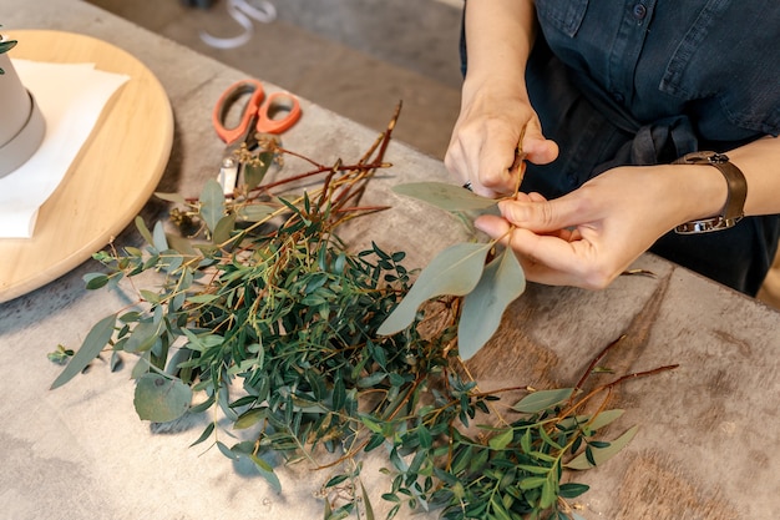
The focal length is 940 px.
Distance between the wristwatch at pixel (732, 200) and the green leaf at pixel (440, 282) please
In cm, please. Format: JSON
Answer: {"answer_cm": 28.9}
Hey, which is nearer the camera, the wristwatch at pixel (732, 200) or the green leaf at pixel (440, 282)? Format: JSON
Answer: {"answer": "green leaf"}
I'm about to grab the orange-handled scissors at pixel (249, 124). How wide is it, in cm? Format: JSON
Answer: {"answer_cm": 7.3}
How long is the green leaf at pixel (440, 282) please, in cm? Format: JSON
Answer: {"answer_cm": 10.3}
Distance of the orange-handled scissors at pixel (249, 124) from the lens, in cm? Format: JSON
Answer: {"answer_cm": 95.4}
